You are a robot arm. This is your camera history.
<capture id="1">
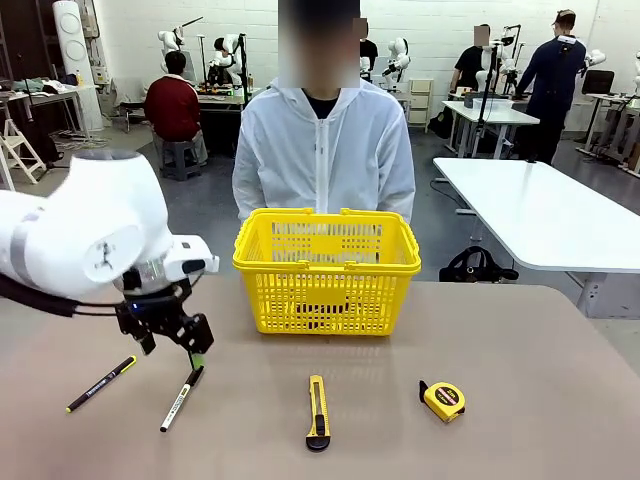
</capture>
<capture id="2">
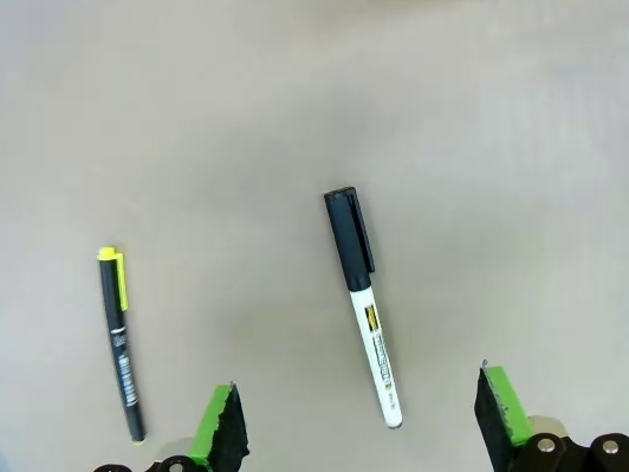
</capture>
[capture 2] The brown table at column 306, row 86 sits 20.4 cm from the camera.
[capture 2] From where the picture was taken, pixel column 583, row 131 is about 19.6 cm away.
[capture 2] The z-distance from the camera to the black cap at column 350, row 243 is 20.8 cm.
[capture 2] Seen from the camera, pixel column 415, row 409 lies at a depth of 23.5 cm.
